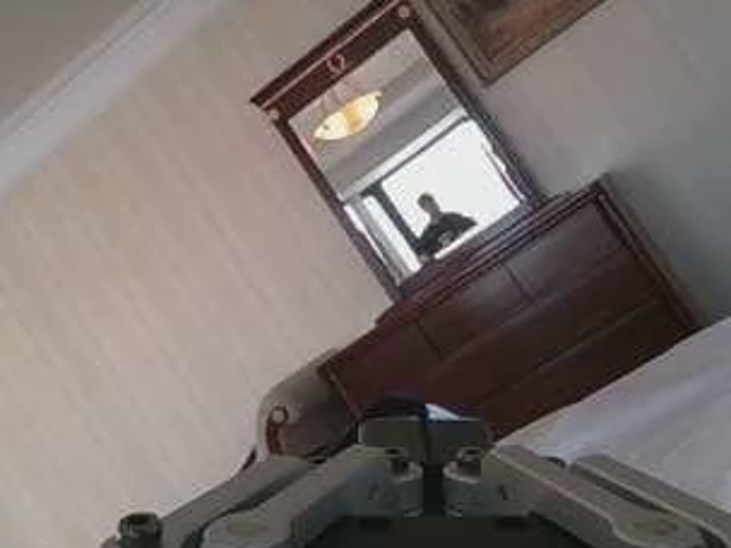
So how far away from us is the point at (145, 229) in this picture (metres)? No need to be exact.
Approx. 3.96 metres.

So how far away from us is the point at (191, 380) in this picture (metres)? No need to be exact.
Approx. 4.00 metres.

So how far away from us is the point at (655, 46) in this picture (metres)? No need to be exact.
Approx. 3.26 metres.

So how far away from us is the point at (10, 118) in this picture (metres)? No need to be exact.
Approx. 3.95 metres.

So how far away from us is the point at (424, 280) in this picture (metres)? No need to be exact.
Approx. 3.58 metres.

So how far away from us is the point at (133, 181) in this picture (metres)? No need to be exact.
Approx. 3.94 metres.

